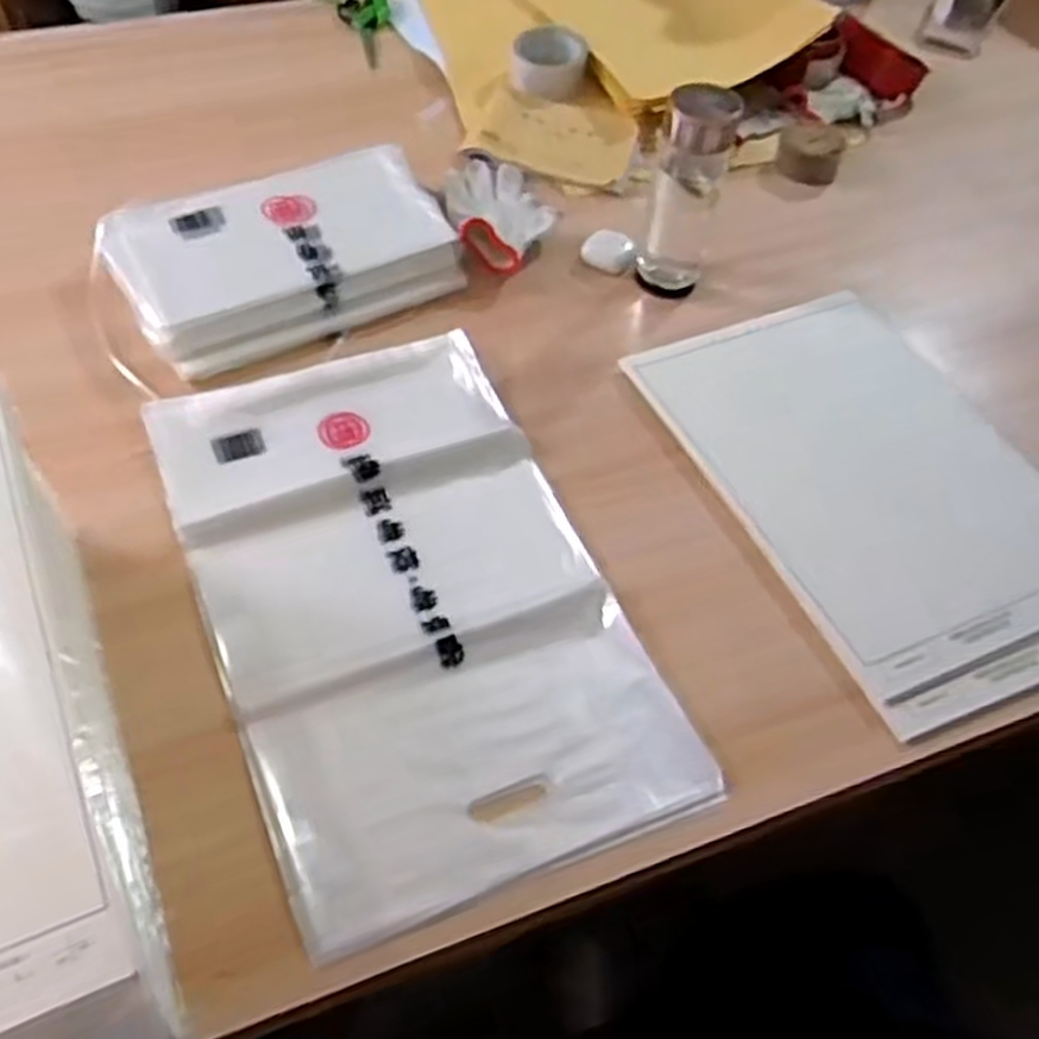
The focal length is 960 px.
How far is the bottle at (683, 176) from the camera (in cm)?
88.9
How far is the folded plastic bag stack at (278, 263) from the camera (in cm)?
91.9
